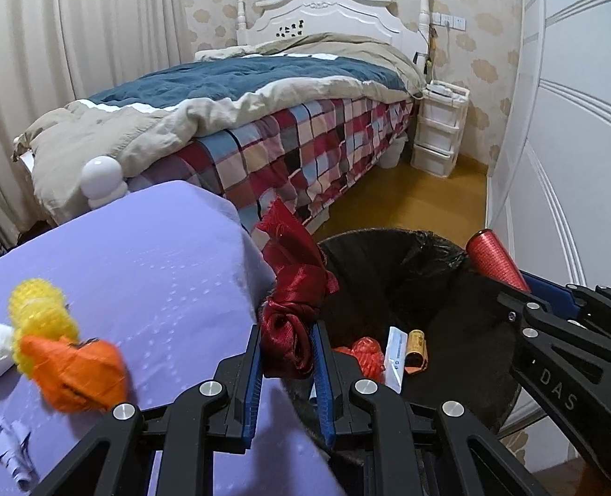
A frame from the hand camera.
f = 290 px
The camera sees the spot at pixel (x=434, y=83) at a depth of one hundred fifty centimetres.
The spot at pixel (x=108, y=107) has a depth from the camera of sixty-three centimetres.
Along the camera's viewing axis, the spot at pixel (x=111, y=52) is one hundred thirty centimetres out.
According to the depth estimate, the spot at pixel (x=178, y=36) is one hundred seventy centimetres from the camera.
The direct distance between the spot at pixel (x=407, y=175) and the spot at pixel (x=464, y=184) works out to forty centimetres.
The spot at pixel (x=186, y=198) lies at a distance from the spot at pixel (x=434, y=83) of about one hundred eighty-seven centimetres.
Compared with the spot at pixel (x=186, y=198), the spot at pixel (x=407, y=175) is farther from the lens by one hundred thirty-seven centimetres.
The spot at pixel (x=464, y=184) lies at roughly one hundred sixty-one centimetres from the camera.
